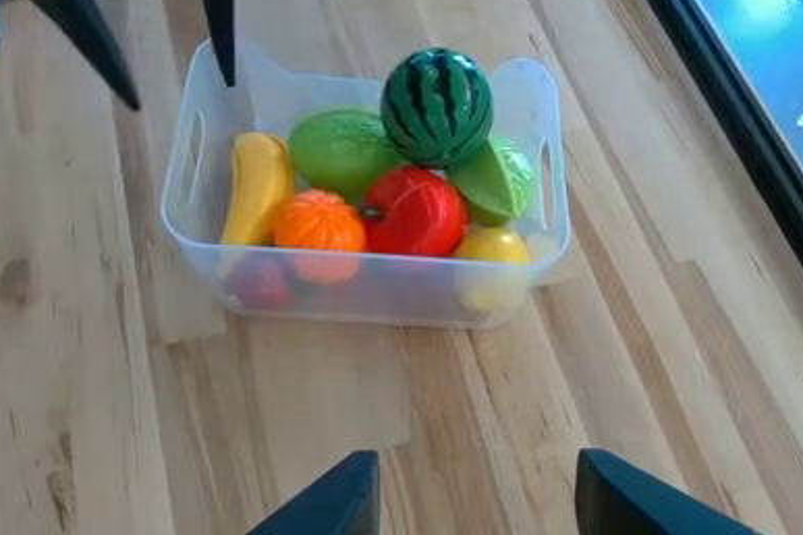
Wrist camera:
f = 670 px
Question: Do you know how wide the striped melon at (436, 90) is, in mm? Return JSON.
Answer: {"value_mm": 60}

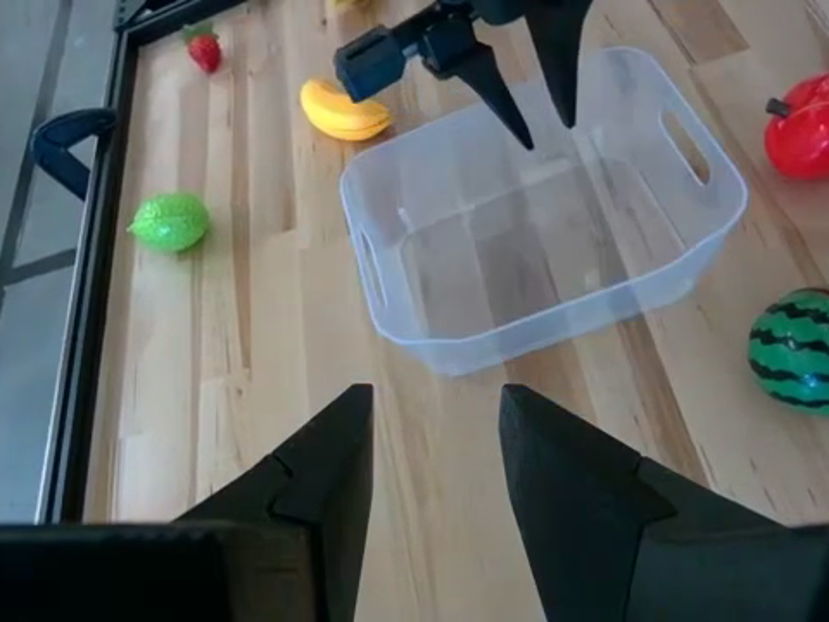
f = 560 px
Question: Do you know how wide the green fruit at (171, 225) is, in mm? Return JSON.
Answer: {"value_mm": 59}

